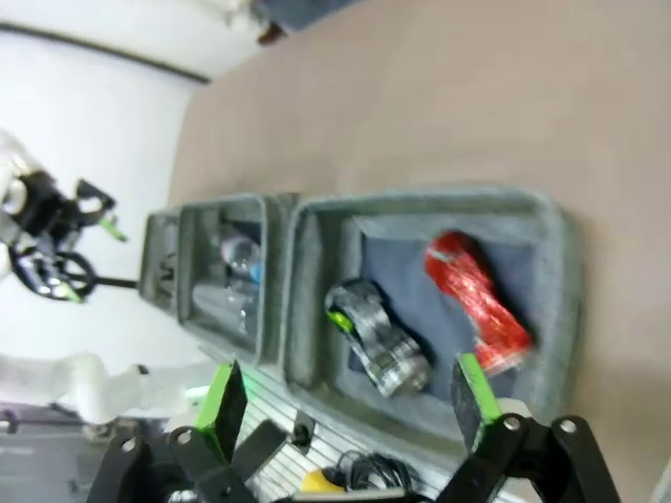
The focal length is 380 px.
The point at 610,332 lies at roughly 25 cm from the camera.
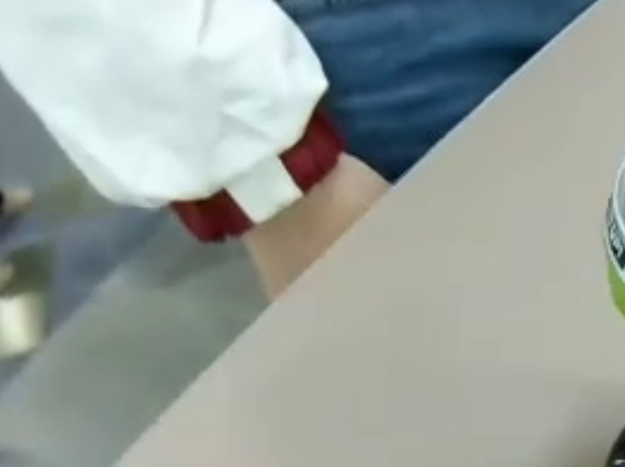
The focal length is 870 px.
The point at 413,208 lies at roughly 36 cm from the camera.
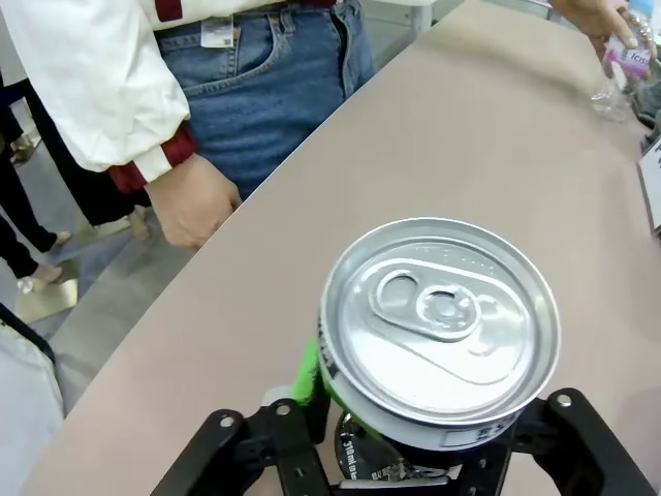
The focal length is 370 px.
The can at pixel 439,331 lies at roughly 8 cm from the camera.
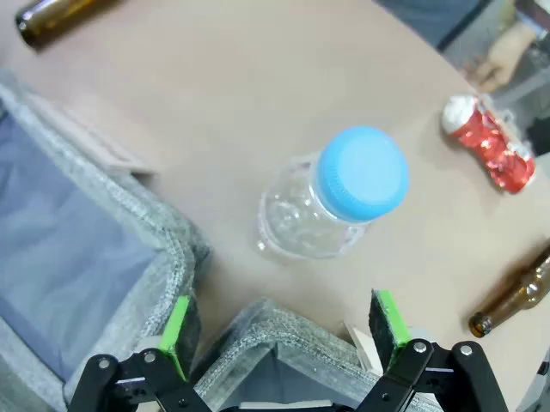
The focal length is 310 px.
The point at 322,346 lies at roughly 18 cm from the camera.
